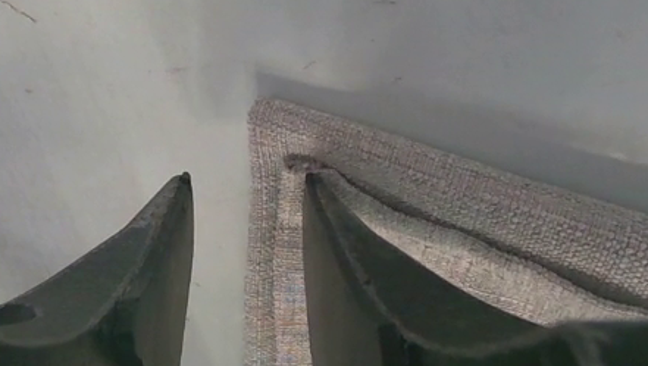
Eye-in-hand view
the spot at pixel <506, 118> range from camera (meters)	0.13
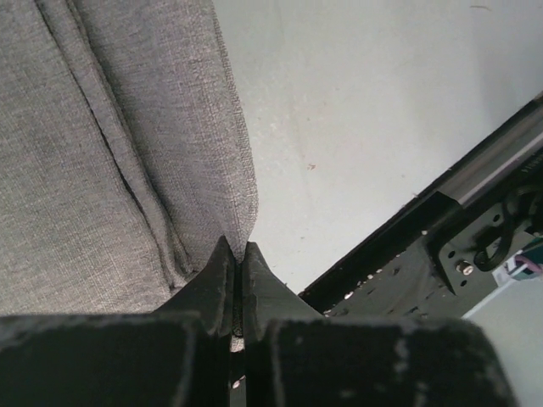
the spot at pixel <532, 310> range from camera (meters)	0.38
